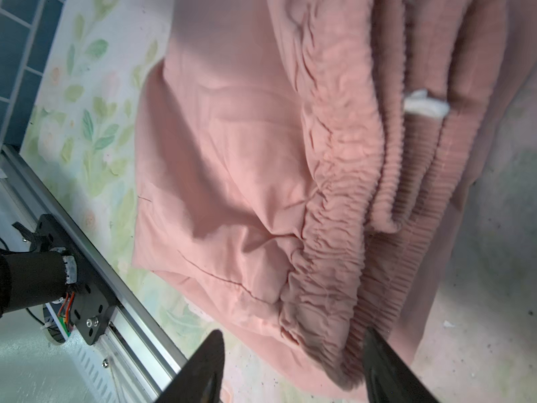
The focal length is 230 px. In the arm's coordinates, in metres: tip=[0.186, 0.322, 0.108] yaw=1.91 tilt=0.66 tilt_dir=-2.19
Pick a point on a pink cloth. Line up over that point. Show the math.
Pink cloth: pixel (296, 186)
Spot straight below the gripper: (302, 320)
Gap right in the image ≈ -0.011 m
Gap up in the image ≈ 0.065 m
Image right, in the arm's axes = (cos(yaw), sin(yaw)) = (cos(1.91), sin(1.91)) = (-0.333, 0.943)
Image up, in the arm's axes = (-sin(yaw), cos(yaw)) = (-0.943, -0.333)
Move = gap right × image right + gap up × image up = -0.011 × (-0.333, 0.943) + 0.065 × (-0.943, -0.333) = (-0.058, -0.032) m
Target = tip + move = (0.186, 0.322) + (-0.058, -0.032) = (0.128, 0.290) m
Distance to move = √((-0.058)² + (-0.032)²) = 0.066 m
Already lined up (within 0.02 m)? 0.066 ≥ 0.02, so no
